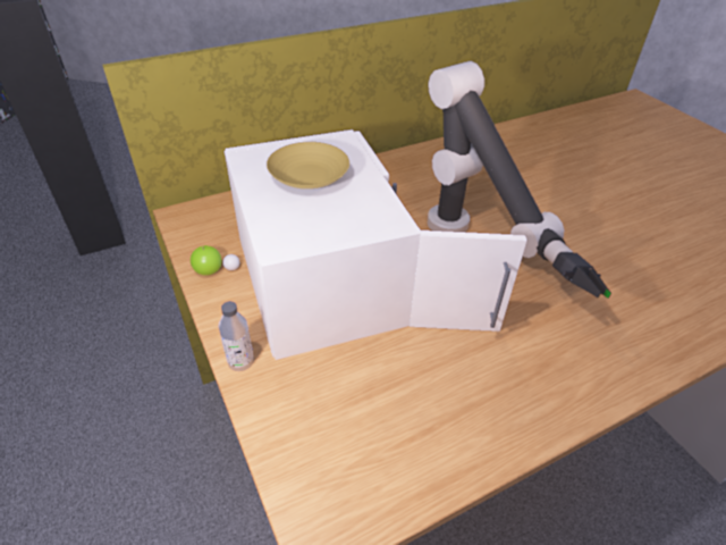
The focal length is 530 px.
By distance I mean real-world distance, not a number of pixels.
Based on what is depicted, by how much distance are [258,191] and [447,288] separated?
450 mm

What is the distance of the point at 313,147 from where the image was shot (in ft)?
3.96

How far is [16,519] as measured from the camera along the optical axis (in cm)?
174.9

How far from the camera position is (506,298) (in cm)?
113.0

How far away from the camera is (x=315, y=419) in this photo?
1031mm

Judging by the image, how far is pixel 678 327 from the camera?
122.6 centimetres

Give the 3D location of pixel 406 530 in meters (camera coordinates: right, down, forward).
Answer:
(0.073, 0.429, 0.883)

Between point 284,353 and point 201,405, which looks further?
point 201,405

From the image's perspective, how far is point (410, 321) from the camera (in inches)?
47.37

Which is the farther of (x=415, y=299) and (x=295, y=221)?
(x=415, y=299)

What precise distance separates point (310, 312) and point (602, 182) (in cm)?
110.6

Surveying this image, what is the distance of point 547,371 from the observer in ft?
3.69

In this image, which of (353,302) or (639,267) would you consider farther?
(639,267)

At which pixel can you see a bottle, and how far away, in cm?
(235,337), 103.8 cm

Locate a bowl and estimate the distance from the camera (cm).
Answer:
(307, 165), 119.3 cm

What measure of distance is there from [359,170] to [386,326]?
1.158ft

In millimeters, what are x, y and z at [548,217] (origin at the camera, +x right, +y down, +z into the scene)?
(456, -135, 1306)

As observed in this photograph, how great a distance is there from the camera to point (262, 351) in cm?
115.0

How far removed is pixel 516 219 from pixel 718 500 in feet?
4.50
